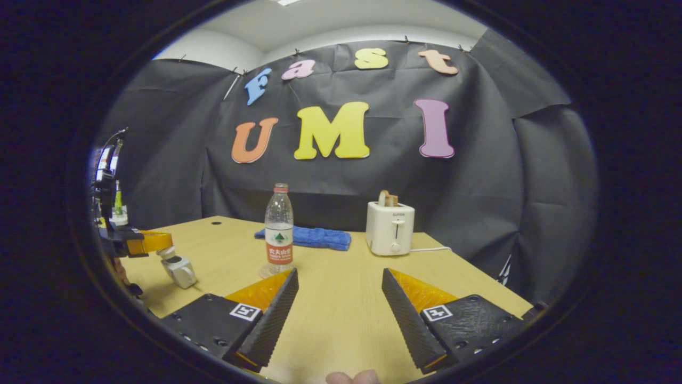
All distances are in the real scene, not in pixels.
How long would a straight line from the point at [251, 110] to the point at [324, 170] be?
772 millimetres
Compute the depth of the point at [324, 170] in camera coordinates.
722 millimetres
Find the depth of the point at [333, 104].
729 millimetres
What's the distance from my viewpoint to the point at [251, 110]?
897 millimetres
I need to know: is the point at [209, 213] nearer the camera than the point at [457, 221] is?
no
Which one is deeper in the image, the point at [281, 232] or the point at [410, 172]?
the point at [410, 172]
